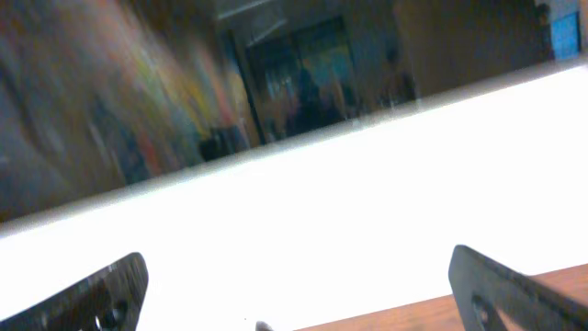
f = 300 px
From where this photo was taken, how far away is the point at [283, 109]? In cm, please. around 81.1 centimetres
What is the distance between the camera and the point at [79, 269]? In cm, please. around 68.1 centimetres
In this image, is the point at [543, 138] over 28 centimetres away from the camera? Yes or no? yes
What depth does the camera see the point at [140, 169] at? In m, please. around 0.866 metres
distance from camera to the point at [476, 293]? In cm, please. around 8.1 centimetres
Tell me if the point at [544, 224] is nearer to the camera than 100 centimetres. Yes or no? yes
